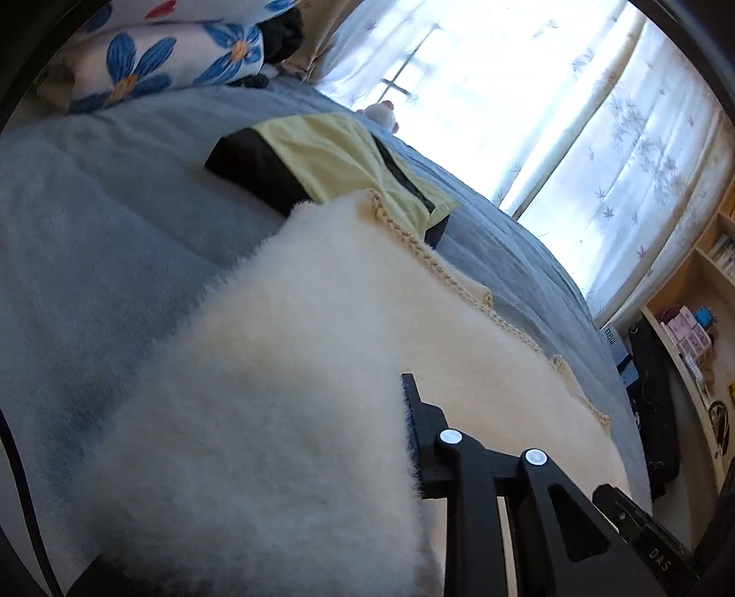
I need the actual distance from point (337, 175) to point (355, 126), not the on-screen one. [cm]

~20.0 centimetres

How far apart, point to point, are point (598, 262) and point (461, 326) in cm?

~128.4 centimetres

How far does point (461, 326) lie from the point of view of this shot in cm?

~22.1 centimetres

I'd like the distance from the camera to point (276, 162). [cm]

~24.4 centimetres

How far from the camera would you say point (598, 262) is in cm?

~97.7 centimetres

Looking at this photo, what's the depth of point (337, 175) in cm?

~28.6 centimetres

